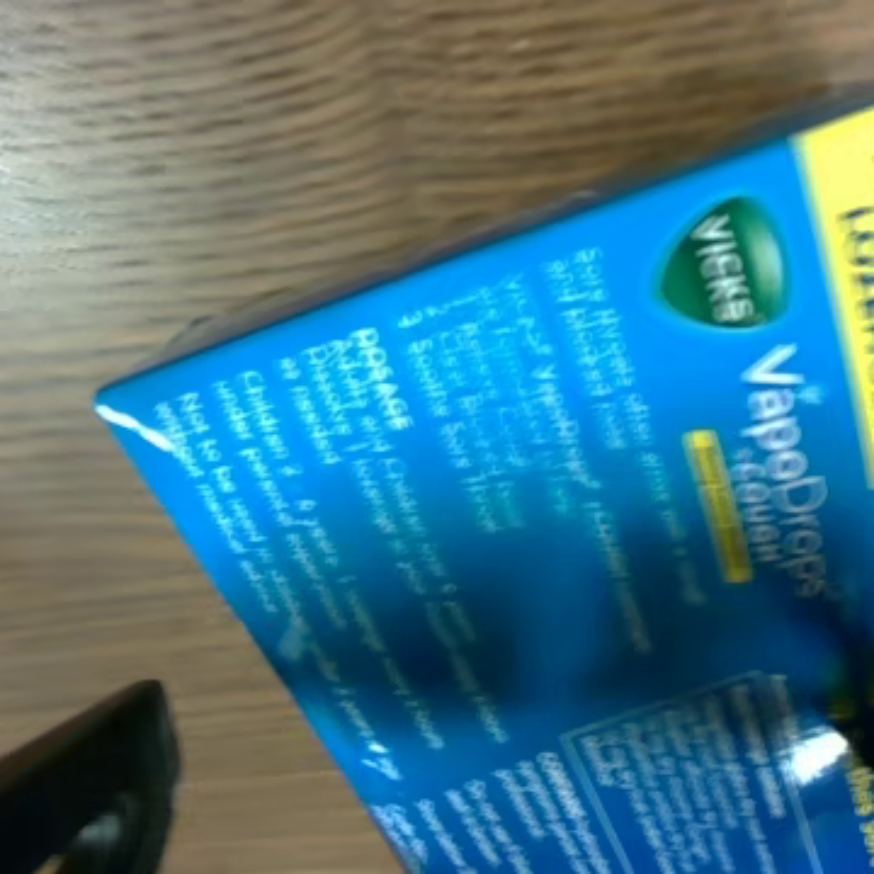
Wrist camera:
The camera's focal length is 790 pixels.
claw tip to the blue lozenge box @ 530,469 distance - 43 millimeters.
